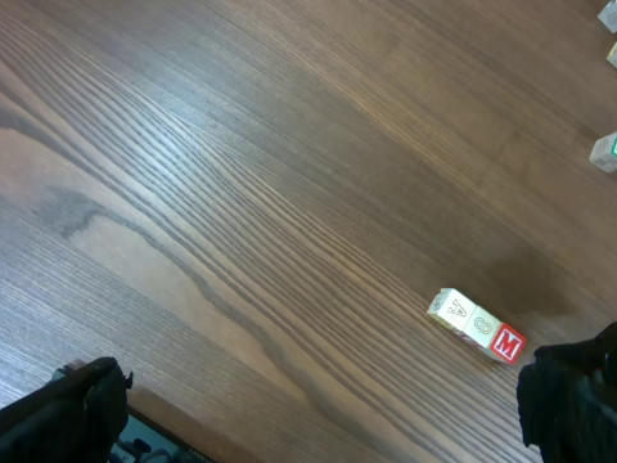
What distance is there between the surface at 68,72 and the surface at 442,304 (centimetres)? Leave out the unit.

41.3

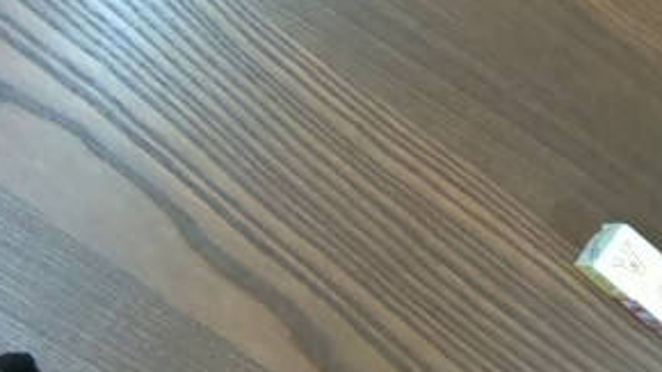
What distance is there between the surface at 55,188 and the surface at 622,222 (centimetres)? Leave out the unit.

30.7

